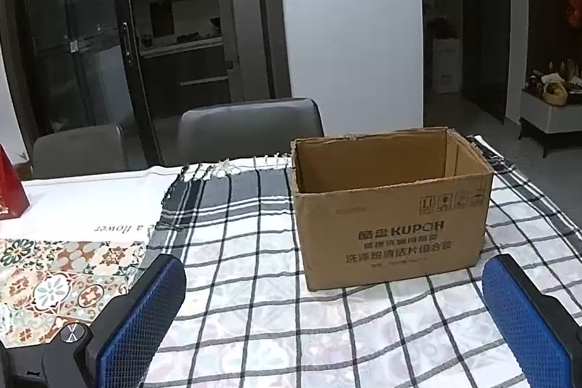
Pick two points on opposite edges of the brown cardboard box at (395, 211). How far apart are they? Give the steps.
Actual size ≈ 20.6 cm
Edge pixels: (388, 133), (401, 279)
Size in pixels = √((401 − 388)² + (279 − 133)²) = 147 px
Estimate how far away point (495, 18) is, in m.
2.746
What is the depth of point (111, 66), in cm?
151.6
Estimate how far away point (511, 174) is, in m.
0.681
